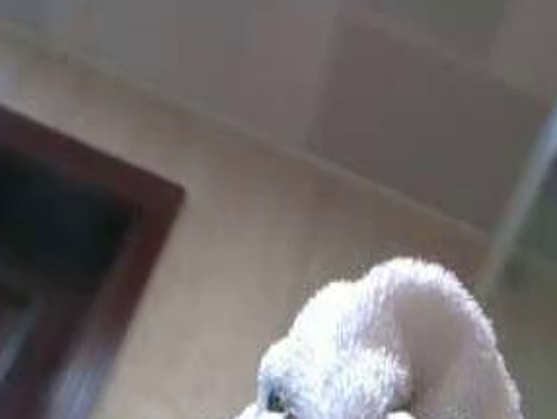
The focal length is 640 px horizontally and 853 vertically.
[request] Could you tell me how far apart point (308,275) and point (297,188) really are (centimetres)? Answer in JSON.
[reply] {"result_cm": 20}
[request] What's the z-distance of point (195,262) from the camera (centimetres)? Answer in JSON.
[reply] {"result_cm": 116}
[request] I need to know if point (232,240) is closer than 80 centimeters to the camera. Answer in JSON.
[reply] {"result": false}
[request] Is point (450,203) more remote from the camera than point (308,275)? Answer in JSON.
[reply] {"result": true}
